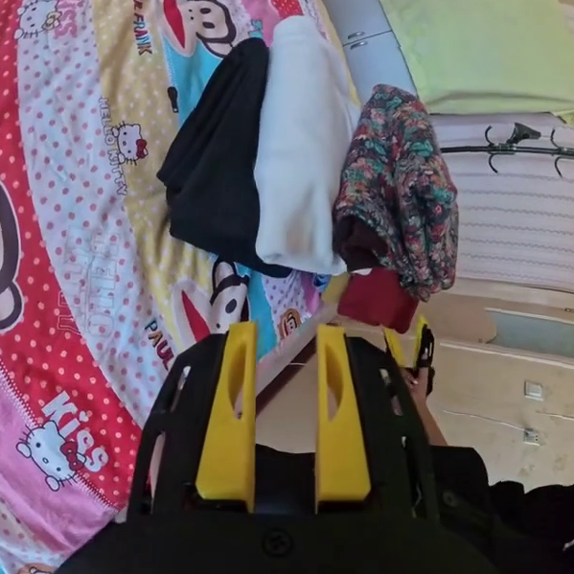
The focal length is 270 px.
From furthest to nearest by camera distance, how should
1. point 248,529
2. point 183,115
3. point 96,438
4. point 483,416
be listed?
point 483,416, point 183,115, point 96,438, point 248,529

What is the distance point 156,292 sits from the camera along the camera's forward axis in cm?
39.2

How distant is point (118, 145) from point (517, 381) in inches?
77.31

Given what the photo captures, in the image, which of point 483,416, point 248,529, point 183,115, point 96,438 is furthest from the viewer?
point 483,416

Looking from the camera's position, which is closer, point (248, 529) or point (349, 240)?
point (248, 529)

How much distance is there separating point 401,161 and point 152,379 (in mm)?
480

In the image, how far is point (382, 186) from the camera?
0.370m

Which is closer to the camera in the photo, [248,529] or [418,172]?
[248,529]

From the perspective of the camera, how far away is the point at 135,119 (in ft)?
1.128

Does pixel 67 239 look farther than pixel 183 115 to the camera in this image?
No

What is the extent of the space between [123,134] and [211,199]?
20.3cm

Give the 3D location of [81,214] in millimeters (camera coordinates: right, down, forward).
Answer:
(-273, -109, 300)

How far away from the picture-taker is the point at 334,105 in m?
0.357

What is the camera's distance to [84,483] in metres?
0.249

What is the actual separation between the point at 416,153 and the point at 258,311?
1.344 ft

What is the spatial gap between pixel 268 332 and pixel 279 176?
0.367m

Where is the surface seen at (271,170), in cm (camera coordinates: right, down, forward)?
(-1.8, -13.9, 30.9)

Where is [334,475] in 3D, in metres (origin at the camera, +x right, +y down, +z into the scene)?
(0.013, 0.049, 0.058)

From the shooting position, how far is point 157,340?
386 millimetres

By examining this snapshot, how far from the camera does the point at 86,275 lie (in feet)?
1.021

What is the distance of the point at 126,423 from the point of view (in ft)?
1.051

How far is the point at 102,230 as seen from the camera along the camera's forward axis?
32.5 cm

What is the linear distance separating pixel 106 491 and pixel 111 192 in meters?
0.435
